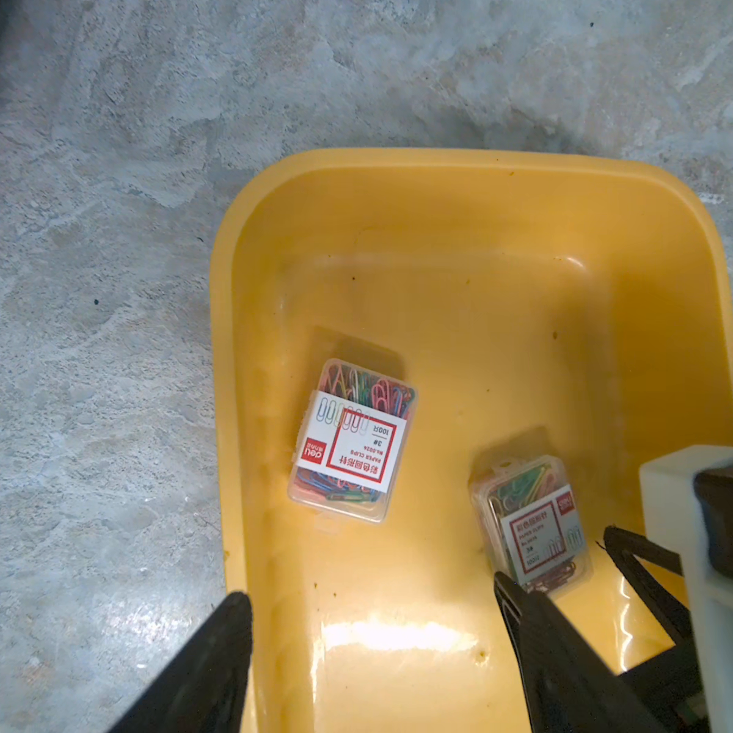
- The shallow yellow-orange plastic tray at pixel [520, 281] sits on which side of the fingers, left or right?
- right
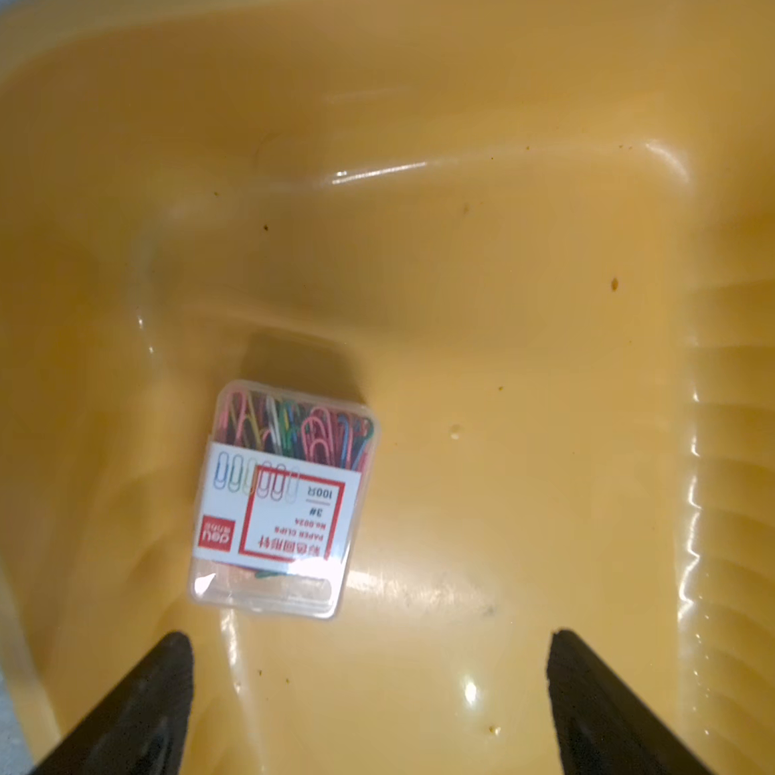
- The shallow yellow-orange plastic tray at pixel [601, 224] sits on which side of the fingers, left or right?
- right
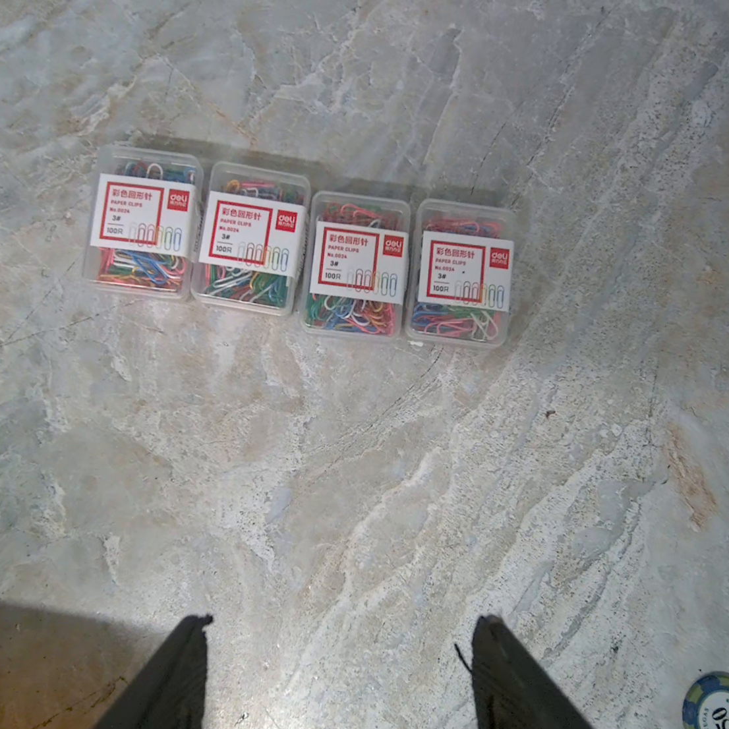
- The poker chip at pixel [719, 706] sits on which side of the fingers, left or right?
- right
